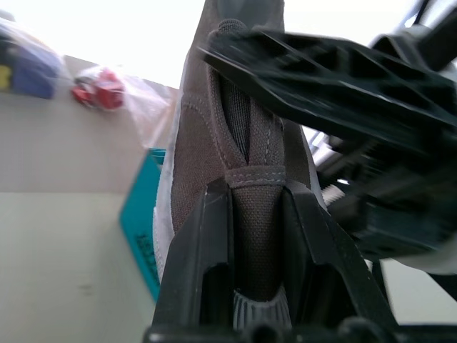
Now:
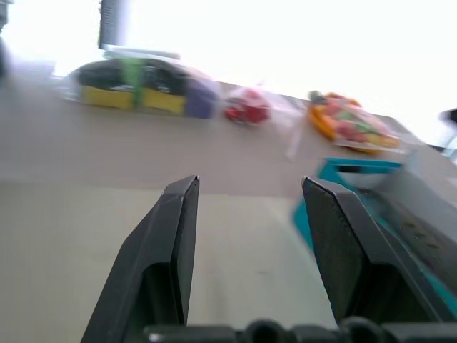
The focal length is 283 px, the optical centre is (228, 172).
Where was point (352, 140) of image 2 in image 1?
hidden
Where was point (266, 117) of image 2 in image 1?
[122, 103]
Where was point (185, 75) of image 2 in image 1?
[6, 38]
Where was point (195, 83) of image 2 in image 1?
[21, 51]
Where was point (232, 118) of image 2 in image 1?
[82, 101]
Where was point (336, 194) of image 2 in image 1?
on the gripper
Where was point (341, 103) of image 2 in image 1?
hidden
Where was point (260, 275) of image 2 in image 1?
[78, 289]
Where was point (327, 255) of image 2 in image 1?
on the gripper
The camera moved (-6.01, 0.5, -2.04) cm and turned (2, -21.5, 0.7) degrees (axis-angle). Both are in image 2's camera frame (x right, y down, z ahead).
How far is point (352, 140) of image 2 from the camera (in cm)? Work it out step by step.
Same point in image 1: hidden, so can't triangulate
Estimated depth ≈ 55.2 cm
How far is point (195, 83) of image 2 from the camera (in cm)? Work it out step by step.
Same point in image 1: (21, 51)
Lens distortion: small
Without the rotation = (21, 51) rotated by (-2, 21.5, -0.7) degrees = (154, 83)
Shift in x = 154 - 195 = -41 px
Pixels from centre = 154 - 228 = -74 px
Depth = (focal length * move right - pixels from centre * move ahead) / shift = (283 * (-6.01) - (-74) * (-2.04)) / (-41) = (-1700.83 - 150.96) / (-41) = -1851.79 / (-41) = 45.2 cm
